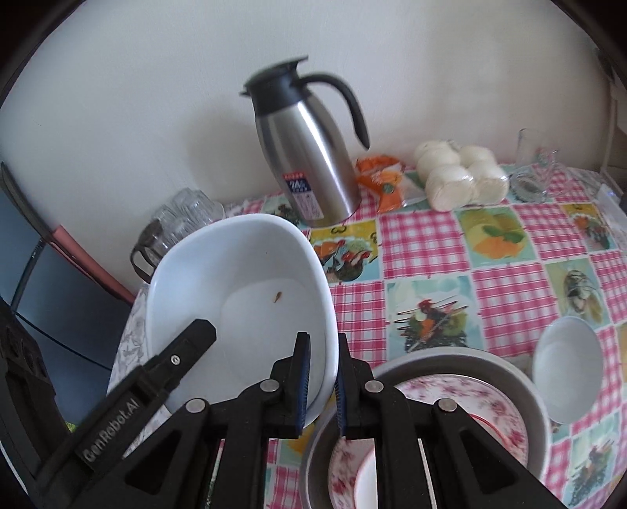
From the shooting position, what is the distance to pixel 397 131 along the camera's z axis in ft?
1.321

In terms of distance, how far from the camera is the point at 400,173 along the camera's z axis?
0.370 m

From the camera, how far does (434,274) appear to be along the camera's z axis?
0.966 feet

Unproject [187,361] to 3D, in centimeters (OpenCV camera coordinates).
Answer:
(-7.1, 4.6, 11.2)

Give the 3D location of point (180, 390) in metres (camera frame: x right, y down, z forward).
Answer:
(-0.081, 0.067, 0.113)

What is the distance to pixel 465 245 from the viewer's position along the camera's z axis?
11.70 inches

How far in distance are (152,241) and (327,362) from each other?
54.7 centimetres

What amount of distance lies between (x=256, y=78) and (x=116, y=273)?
1401 mm

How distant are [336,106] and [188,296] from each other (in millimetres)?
426

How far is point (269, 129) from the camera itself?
288 millimetres

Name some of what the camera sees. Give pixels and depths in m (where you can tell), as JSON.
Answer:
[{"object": "small white bowl", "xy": [568, 368]}, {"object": "glass cup", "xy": [537, 165]}, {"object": "steel thermos jug", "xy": [310, 157], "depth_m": 0.313}, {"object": "grey metal basin", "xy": [521, 388]}, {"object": "orange packet", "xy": [382, 180], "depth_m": 0.365}, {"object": "pink floral plate", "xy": [470, 399], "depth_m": 0.170}]

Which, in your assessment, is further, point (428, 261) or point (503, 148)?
point (503, 148)

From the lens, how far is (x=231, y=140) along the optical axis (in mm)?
451

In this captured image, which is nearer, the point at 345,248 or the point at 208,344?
the point at 208,344

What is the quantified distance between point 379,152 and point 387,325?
364 millimetres

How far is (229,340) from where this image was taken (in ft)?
0.517

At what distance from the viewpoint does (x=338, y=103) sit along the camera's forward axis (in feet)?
1.215

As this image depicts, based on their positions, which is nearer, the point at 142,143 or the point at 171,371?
the point at 171,371
